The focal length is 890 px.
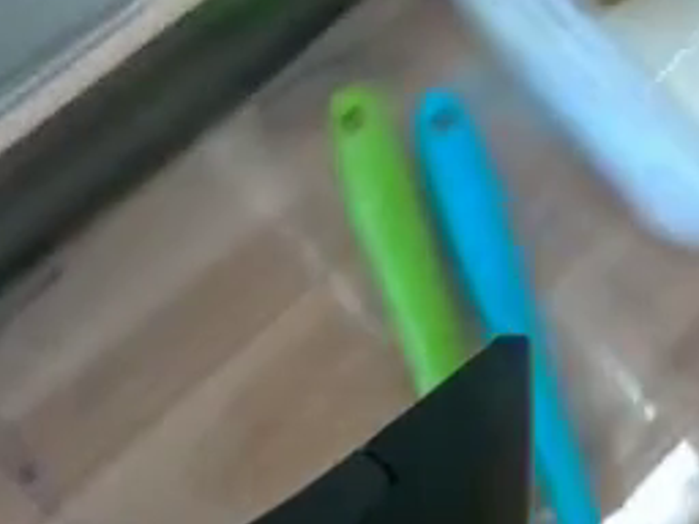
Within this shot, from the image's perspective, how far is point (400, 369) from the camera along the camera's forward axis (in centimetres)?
24.0

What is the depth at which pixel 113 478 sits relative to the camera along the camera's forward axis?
0.242 m

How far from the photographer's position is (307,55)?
25.3 cm

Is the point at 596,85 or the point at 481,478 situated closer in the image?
the point at 481,478

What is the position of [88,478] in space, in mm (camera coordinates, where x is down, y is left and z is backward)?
(54, 62, -243)

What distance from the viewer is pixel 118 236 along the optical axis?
0.250 metres

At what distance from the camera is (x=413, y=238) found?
233 mm

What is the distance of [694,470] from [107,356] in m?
0.157

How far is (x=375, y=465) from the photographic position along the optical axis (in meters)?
0.074

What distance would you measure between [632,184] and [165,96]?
0.398ft

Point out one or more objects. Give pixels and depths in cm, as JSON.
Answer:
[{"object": "green spatula", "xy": [386, 227], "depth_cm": 23.4}, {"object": "blue spatula", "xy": [481, 244], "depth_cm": 23.2}]

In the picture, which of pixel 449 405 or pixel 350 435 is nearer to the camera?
pixel 449 405

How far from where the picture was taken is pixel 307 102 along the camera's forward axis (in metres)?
0.251

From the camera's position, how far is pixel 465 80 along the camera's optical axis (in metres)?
0.249

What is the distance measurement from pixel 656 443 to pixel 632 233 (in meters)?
0.059

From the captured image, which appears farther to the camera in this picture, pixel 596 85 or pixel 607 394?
pixel 607 394

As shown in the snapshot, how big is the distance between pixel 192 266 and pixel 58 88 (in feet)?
0.182

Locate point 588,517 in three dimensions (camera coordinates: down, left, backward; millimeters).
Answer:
(66, -61, -223)
